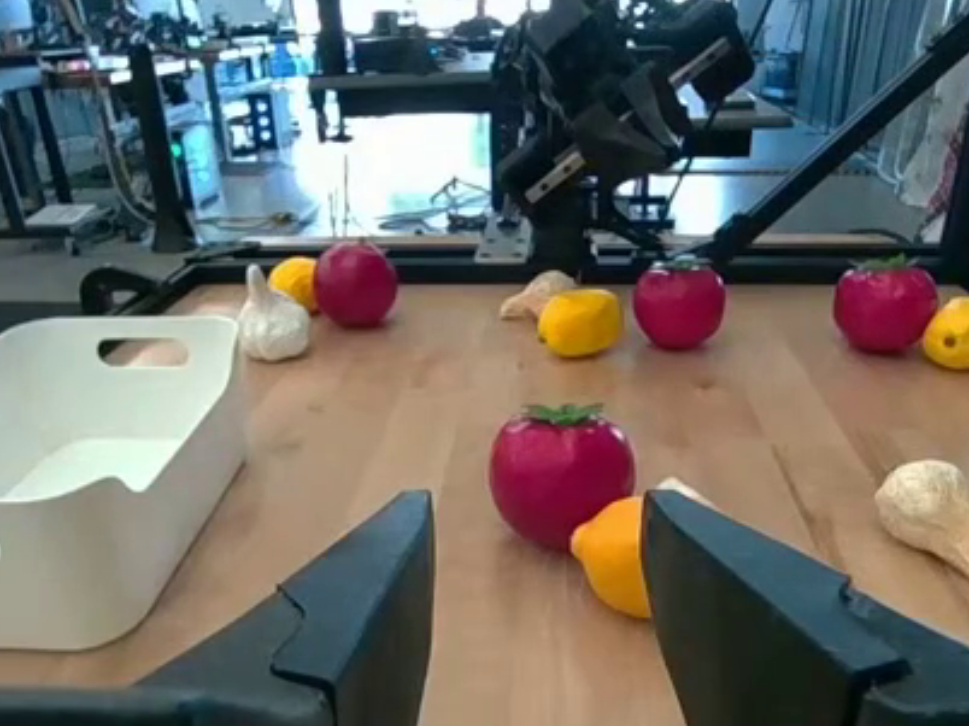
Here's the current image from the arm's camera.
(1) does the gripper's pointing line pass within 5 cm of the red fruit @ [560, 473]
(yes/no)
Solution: no
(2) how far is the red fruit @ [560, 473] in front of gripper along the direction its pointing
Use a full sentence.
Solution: Projected onto the approach axis, the distance from the fingertips to the red fruit @ [560, 473] comes to 22 cm.
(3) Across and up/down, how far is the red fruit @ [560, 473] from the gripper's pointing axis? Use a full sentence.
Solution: The in-plane displacement from the gripper axis to the red fruit @ [560, 473] amounts to 3 cm right and 10 cm down.
